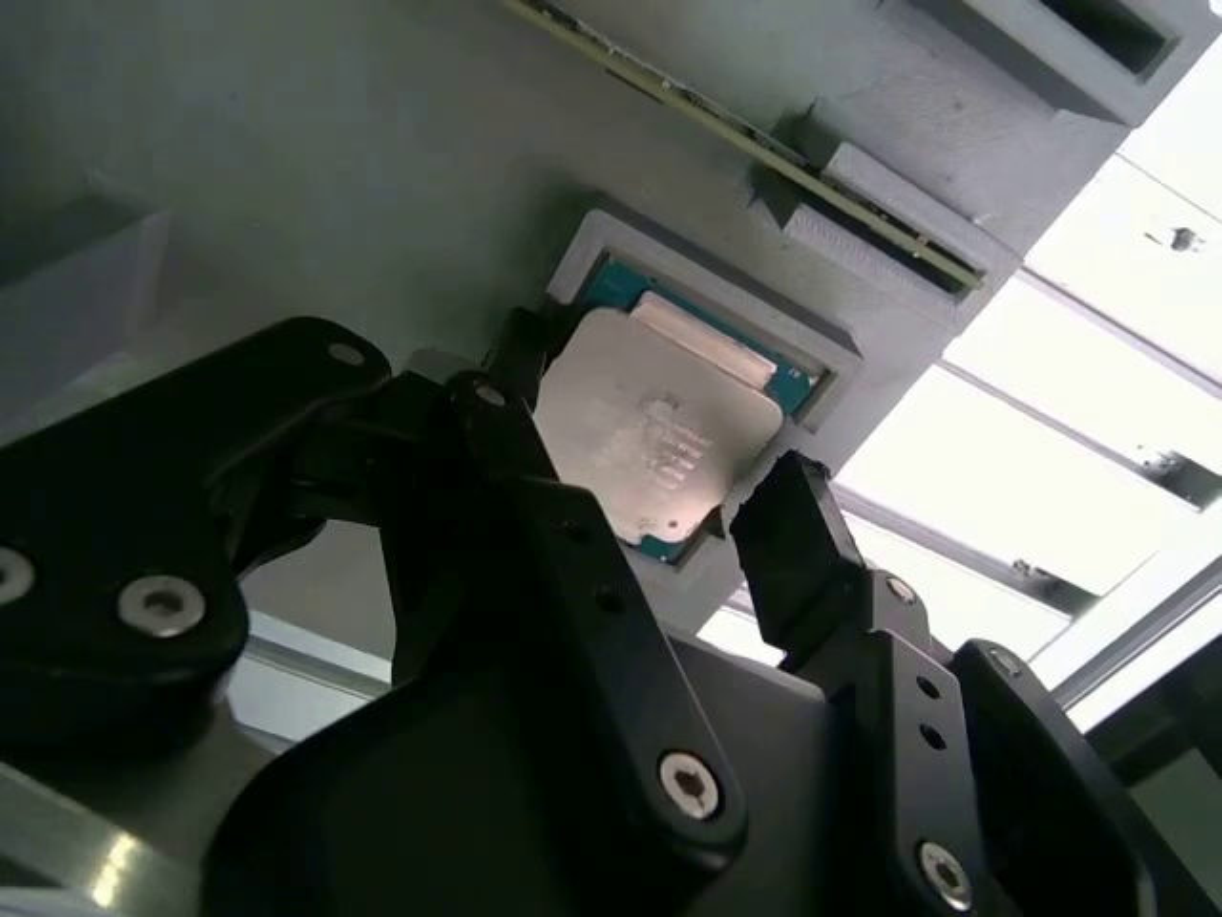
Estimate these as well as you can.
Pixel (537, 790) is 10.2 cm above the table.
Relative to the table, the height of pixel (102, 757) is 10.6 cm.
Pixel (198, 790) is 10.7 cm above the table.
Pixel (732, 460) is 1.8 cm above the table.
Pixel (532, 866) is 10.9 cm above the table.
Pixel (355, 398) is 5.5 cm above the table.
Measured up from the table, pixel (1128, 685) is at 0.0 cm.
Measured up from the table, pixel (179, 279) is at 0.0 cm.
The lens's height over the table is 14.1 cm.
